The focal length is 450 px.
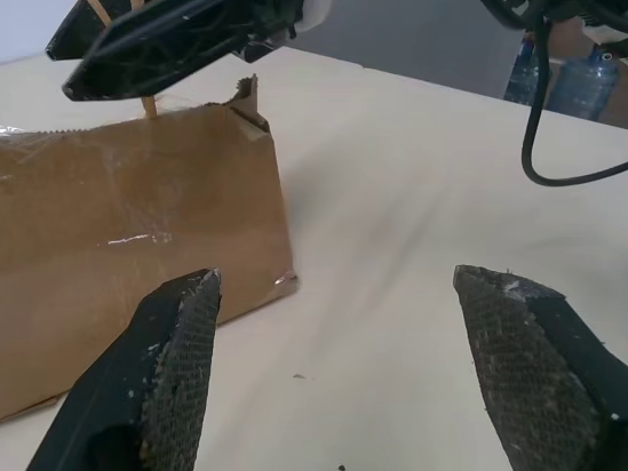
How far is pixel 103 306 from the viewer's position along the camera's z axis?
8.68 inches

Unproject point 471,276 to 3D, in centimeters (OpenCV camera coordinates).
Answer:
(3.3, 0.9, 9.6)

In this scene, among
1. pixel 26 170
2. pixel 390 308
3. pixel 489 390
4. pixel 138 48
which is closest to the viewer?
pixel 489 390

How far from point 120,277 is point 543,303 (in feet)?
0.653

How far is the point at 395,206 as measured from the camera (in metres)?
0.373

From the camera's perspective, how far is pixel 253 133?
0.240 metres

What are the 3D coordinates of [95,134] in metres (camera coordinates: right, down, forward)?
(-0.095, -0.044, 0.195)

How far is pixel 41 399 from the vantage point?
0.716 ft

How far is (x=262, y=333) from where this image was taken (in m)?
0.267

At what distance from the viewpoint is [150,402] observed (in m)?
0.059

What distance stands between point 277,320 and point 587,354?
0.222m

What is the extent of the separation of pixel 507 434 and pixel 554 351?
0.023 metres

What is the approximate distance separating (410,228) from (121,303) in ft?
0.710

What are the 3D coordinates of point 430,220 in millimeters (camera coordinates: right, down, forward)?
(92, -12, 361)

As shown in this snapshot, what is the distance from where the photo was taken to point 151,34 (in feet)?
0.463

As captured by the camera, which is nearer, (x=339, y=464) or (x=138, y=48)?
(x=138, y=48)

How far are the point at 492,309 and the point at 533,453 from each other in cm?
2.5

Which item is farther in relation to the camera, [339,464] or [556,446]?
[339,464]

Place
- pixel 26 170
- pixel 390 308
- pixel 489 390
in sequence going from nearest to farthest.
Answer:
1. pixel 489 390
2. pixel 26 170
3. pixel 390 308

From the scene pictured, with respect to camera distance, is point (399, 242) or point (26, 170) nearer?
point (26, 170)

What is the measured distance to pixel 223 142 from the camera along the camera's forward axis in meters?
0.232

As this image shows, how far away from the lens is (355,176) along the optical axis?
0.407 meters
